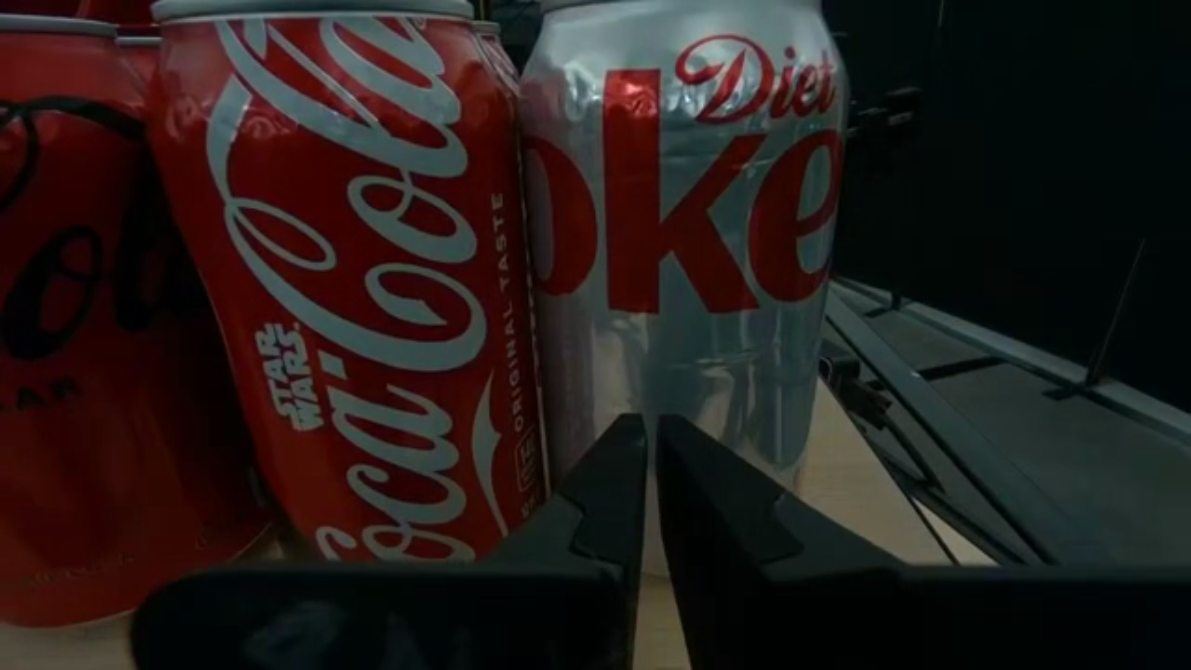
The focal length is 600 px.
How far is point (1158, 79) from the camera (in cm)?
172.2
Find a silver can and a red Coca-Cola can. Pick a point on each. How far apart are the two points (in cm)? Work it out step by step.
Silver can: at (683, 93), depth ~ 10.5 cm
Red Coca-Cola can: at (337, 142), depth ~ 9.6 cm
Gap across the image ~ 5.8 cm
Depth gap = 10.5 - 9.6 = 0.9 cm
Straight-line distance = sqrt(gap across the image**2 + depth gap**2) = sqrt(5.8**2 + 0.9**2) = 5.9 cm
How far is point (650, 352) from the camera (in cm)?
12.6
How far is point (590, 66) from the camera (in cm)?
10.9
